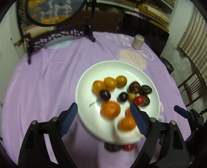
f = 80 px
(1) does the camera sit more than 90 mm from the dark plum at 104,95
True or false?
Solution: True
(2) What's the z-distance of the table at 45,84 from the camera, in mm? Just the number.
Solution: 210
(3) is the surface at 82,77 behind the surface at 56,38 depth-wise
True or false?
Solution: False
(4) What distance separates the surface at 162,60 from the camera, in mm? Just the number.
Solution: 1086
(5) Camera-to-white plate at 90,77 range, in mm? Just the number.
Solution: 232
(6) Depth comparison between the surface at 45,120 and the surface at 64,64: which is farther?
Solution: surface at 64,64
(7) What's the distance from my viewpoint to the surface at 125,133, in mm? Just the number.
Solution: 167
